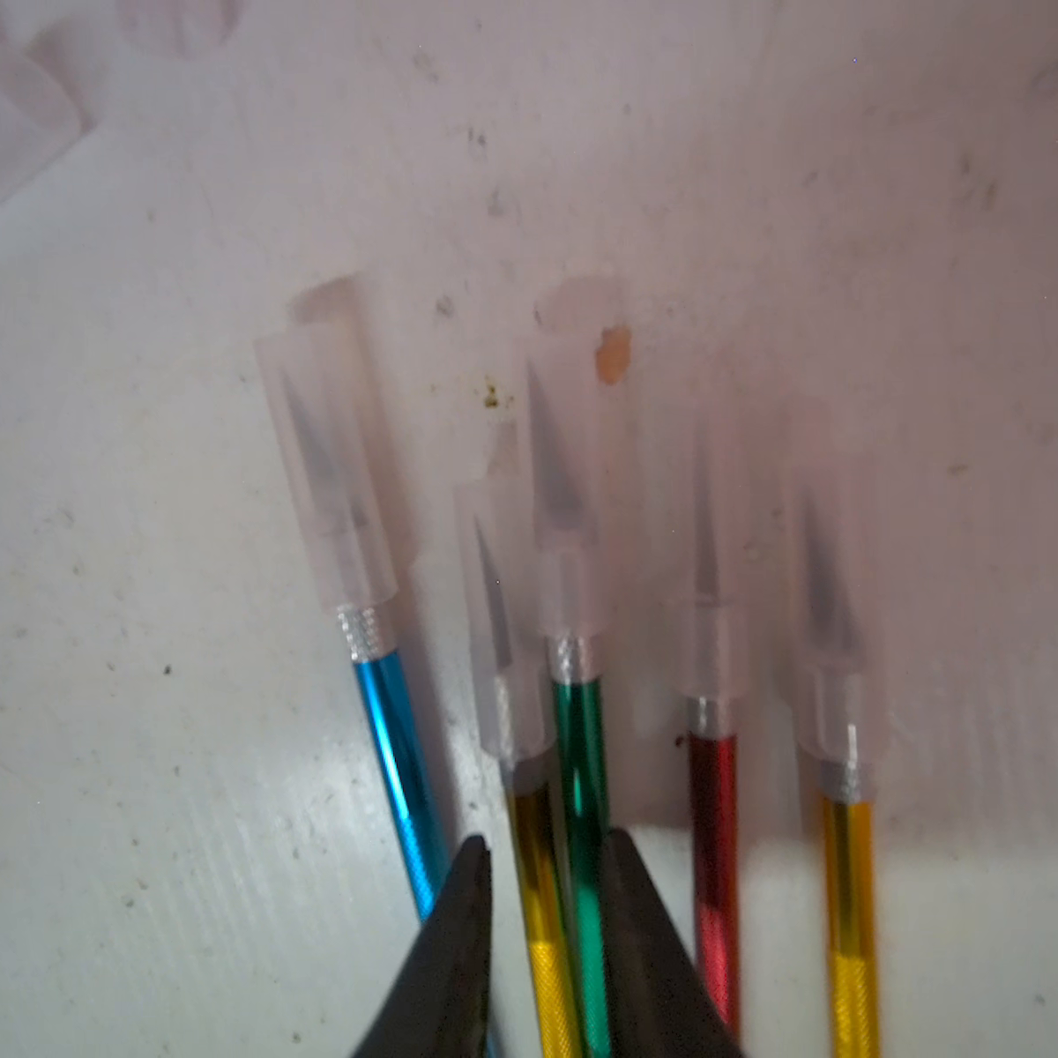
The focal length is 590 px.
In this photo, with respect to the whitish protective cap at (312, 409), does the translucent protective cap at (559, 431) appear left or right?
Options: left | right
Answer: right
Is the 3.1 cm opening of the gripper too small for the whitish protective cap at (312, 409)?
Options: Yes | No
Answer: No
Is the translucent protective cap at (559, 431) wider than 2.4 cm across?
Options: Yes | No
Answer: No
